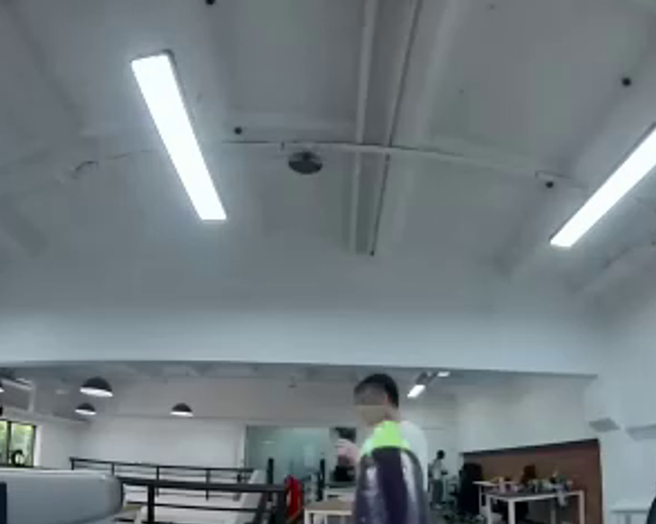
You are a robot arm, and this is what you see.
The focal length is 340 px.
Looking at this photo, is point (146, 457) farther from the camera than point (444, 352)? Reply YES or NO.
YES
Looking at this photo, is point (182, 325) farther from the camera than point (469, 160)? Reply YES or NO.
YES
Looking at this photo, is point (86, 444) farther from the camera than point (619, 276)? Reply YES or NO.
YES
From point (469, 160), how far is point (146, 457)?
around 785 cm
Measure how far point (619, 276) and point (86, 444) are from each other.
around 1021 cm
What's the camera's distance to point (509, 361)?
around 318 cm
